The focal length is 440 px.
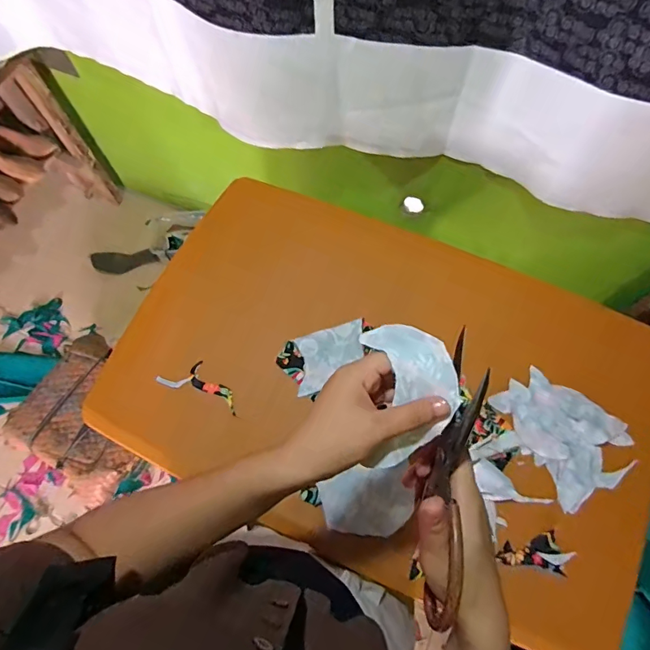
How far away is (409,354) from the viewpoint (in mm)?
305

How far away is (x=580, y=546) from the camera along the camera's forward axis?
0.54 meters

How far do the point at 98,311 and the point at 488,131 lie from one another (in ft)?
4.01

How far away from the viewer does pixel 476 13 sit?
615 mm

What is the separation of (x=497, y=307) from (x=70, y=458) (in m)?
1.01

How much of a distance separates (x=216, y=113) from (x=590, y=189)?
0.74 meters

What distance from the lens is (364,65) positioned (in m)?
0.72

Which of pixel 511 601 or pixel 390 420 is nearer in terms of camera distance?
pixel 390 420

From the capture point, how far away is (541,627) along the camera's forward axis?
518 millimetres

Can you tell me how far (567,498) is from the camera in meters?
0.56

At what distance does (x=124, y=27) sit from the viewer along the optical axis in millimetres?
903

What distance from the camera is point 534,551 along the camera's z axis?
542mm

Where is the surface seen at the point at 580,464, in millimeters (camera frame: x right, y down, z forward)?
(336, 183, 572)

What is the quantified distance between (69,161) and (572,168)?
1.39 metres

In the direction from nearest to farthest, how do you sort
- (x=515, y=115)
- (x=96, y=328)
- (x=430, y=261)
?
1. (x=515, y=115)
2. (x=430, y=261)
3. (x=96, y=328)

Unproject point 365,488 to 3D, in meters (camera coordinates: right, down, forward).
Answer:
(0.052, 0.209, 0.556)

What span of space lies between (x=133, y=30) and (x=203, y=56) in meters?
0.19

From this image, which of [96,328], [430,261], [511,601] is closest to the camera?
[511,601]

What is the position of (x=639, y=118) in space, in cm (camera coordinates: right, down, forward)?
(47.9, -31.4, 66.3)

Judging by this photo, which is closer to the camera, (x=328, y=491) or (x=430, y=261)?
(x=328, y=491)

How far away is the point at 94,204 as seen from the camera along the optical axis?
1508mm

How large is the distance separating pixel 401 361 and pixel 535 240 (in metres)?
0.82

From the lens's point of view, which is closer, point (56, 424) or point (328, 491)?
point (328, 491)
